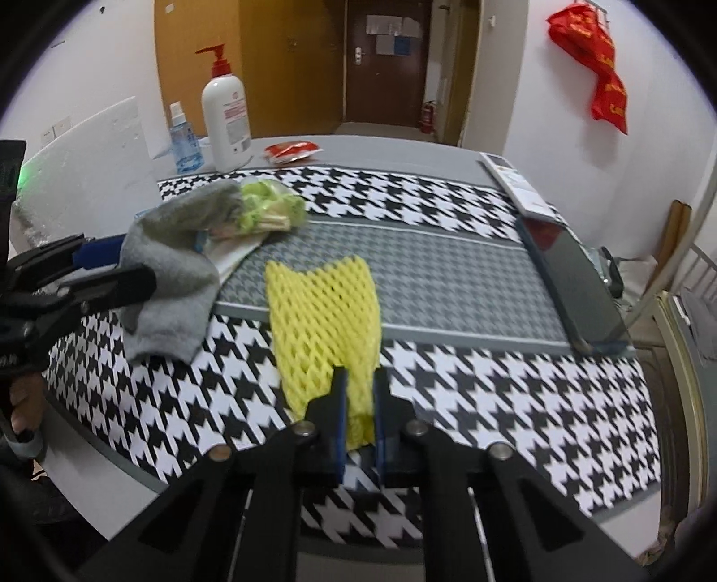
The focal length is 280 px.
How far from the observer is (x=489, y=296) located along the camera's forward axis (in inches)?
7.39

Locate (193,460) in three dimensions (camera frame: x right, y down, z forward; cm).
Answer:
(-8.8, 8.3, 11.0)

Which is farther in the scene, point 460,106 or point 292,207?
point 460,106

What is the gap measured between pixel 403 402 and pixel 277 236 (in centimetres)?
18.3

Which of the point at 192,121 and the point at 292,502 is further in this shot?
the point at 192,121

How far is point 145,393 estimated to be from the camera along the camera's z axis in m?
0.13

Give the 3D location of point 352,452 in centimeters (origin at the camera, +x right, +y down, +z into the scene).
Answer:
(-0.3, 7.2, 12.1)

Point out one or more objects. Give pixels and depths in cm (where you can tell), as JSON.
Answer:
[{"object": "dark phone", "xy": [569, 278], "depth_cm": 18.9}, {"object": "green packet", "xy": [269, 208], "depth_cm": 19.7}, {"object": "remote", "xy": [516, 186], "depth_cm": 28.5}, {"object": "yellow foam net", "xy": [323, 309]}]

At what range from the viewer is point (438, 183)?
304 mm

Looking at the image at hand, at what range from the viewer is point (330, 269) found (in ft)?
0.59

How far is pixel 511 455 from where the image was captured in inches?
2.43

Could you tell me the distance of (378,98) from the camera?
2.86 meters

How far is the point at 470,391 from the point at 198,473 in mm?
138

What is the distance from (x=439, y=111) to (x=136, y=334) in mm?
3407

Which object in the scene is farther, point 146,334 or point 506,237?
point 506,237

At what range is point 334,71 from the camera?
2.27 m

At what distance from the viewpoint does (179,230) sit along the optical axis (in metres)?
0.15

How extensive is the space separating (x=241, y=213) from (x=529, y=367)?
0.23 meters
